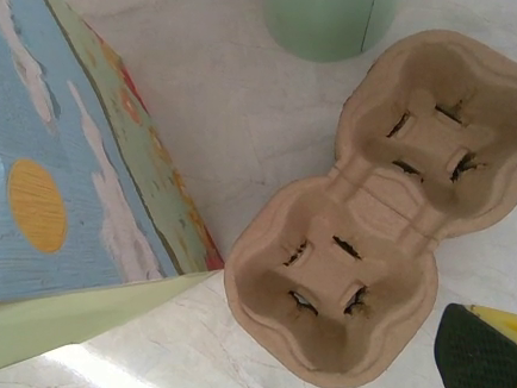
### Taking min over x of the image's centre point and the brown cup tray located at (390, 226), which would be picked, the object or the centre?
the centre

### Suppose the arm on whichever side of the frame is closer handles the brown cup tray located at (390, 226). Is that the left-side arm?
no

